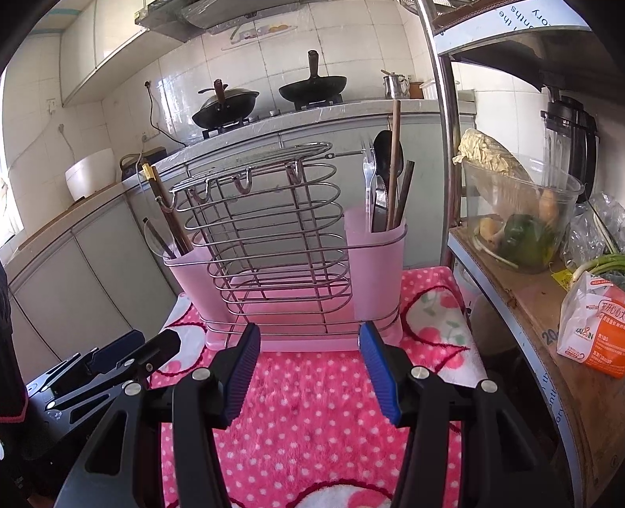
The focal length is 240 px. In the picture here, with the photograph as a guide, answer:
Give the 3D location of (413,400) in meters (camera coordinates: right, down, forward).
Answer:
(0.034, 0.049, 0.066)

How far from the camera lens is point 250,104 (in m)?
0.974

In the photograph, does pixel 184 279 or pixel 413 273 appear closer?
pixel 184 279

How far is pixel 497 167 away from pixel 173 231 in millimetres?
484

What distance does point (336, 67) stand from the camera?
42.33 inches

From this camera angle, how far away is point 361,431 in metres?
0.200

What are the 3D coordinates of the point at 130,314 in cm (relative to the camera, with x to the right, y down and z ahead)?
(-79.7, 25.3, 82.0)

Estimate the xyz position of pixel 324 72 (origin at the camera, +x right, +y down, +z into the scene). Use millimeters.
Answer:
(66, -1025, 1095)

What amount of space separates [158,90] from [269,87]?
0.759 m

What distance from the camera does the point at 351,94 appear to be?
1156 mm

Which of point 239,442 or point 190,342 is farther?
point 190,342

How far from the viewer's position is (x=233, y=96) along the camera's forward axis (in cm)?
85.5

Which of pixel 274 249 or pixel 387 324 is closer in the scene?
pixel 387 324

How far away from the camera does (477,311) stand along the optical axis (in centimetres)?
47.4

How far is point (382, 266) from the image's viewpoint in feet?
0.714

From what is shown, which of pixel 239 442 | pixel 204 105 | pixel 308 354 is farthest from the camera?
pixel 204 105

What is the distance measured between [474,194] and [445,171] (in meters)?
0.095

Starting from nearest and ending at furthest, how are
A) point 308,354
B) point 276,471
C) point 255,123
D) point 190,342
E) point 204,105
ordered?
point 276,471
point 308,354
point 190,342
point 255,123
point 204,105

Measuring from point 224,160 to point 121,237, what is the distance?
1.914ft

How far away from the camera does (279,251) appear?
103.9 cm

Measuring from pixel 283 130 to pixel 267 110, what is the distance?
60.3cm

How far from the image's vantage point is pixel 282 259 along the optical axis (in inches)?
41.97

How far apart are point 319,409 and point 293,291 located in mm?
175
